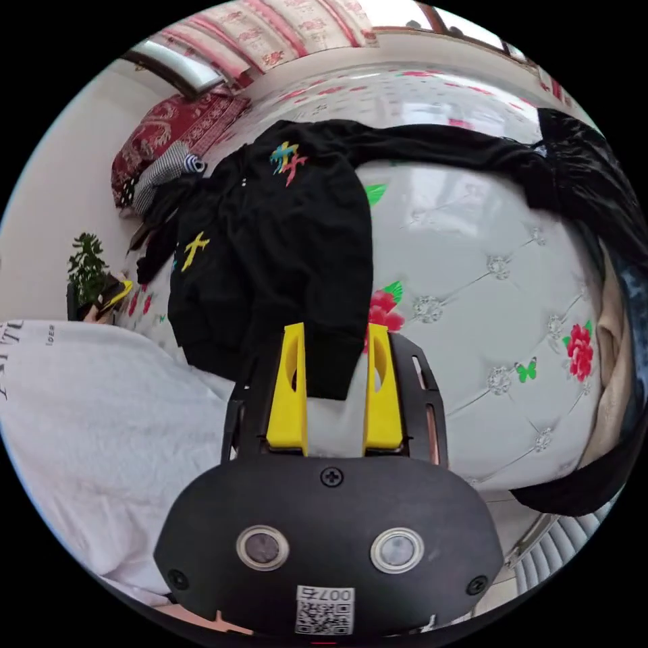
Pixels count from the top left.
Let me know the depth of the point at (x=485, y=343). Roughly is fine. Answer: ~21 cm
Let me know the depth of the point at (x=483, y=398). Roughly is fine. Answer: ~20 cm
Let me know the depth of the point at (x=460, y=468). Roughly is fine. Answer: ~19 cm
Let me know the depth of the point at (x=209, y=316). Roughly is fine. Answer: ~39 cm
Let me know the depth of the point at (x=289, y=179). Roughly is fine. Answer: ~42 cm
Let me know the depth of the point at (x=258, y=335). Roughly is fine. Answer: ~33 cm
